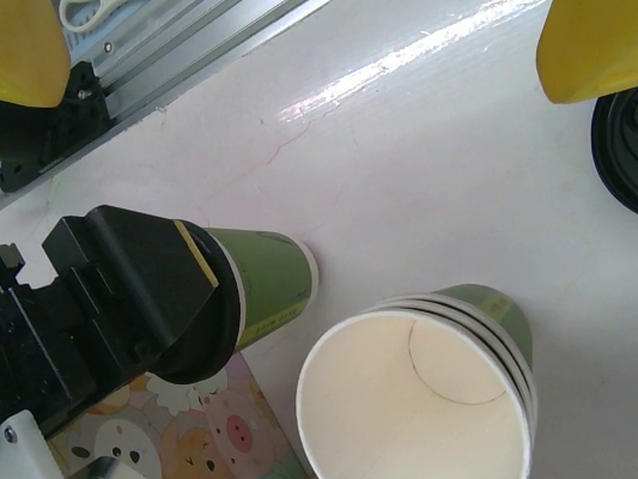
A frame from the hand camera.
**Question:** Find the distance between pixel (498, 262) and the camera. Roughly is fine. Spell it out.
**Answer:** Eleven inches.

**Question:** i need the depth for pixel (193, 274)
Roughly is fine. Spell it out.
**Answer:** Eight inches.

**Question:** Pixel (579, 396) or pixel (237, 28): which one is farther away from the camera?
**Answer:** Pixel (237, 28).

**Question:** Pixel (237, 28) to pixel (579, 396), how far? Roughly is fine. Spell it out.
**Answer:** Fourteen inches.

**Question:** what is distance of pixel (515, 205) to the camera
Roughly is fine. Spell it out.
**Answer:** Eleven inches.

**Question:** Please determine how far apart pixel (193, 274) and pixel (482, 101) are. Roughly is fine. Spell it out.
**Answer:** Eight inches.

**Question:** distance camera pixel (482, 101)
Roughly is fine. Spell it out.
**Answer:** Eleven inches.

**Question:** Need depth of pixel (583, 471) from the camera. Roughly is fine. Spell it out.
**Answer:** Eleven inches.

